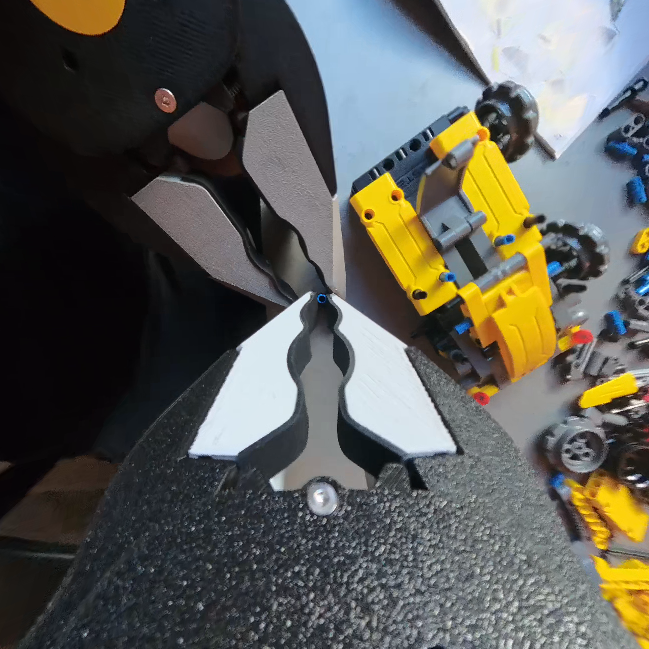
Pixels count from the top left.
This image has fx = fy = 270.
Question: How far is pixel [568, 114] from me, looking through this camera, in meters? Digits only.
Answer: 0.166

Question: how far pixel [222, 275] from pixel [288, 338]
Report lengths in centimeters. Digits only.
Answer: 5.1

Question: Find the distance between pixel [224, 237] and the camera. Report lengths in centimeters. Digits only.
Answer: 11.7

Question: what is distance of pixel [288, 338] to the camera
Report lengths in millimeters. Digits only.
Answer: 101

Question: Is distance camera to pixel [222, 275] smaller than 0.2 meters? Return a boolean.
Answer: True

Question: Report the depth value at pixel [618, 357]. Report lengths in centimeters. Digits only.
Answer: 18.6

